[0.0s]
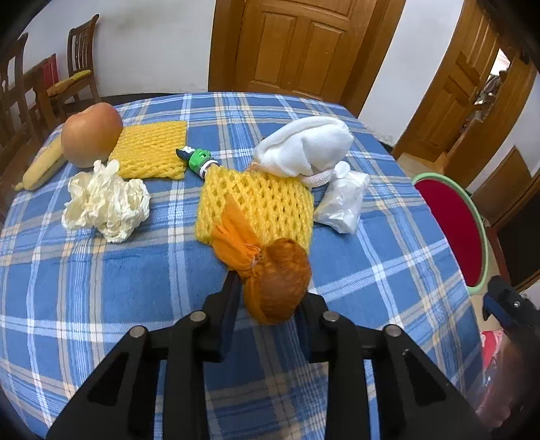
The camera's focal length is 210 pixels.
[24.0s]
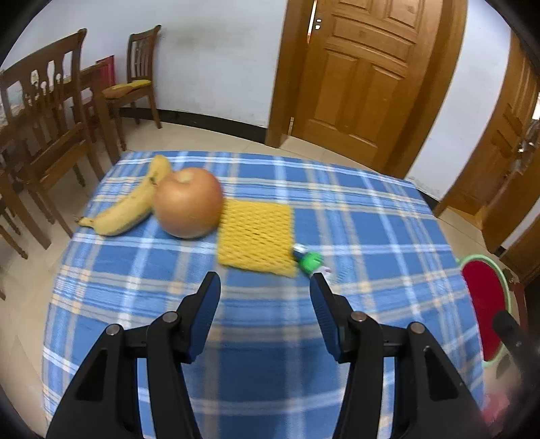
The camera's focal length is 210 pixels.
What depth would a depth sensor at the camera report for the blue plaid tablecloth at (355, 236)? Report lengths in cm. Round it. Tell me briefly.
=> 24cm from the camera.
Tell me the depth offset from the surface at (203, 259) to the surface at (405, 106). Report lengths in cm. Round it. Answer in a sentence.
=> Depth difference is 78cm.
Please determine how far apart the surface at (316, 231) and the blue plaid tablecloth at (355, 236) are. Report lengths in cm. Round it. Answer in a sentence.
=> It comes to 5cm.
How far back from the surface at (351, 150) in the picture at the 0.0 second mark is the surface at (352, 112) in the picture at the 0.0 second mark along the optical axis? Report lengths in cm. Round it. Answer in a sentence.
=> The gap is 84cm.
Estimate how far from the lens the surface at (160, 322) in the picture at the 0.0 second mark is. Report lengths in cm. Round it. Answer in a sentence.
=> That's 10cm.
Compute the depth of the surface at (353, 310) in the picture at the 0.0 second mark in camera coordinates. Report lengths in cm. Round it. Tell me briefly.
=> Close to 13cm.
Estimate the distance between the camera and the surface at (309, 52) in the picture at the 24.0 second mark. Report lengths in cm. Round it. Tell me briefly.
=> Depth: 101cm.
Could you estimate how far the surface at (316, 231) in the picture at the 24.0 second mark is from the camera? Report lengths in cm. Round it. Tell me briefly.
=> Maybe 23cm.
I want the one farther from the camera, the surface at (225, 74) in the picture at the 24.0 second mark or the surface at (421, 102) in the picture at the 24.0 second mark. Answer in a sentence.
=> The surface at (225, 74) in the picture at the 24.0 second mark is deeper.
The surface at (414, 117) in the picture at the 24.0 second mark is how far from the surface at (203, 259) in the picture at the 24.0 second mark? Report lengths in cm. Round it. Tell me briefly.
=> Roughly 141cm in a straight line.
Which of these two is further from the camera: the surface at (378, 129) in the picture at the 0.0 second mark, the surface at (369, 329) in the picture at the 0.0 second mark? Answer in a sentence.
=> The more distant is the surface at (378, 129) in the picture at the 0.0 second mark.
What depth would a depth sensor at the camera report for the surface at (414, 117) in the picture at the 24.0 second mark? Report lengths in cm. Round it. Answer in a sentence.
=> The surface at (414, 117) in the picture at the 24.0 second mark sits about 93cm away.
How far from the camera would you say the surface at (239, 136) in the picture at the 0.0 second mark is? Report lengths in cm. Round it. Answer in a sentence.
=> It's 22cm away.
